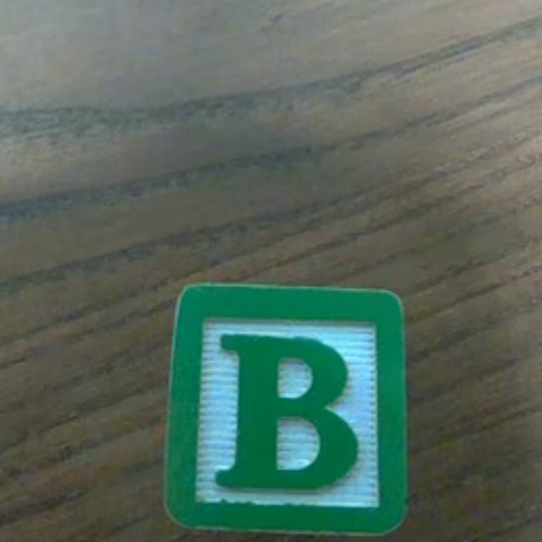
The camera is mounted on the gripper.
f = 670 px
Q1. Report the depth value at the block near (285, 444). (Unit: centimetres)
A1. 8.4

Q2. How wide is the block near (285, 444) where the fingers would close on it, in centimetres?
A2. 3.0

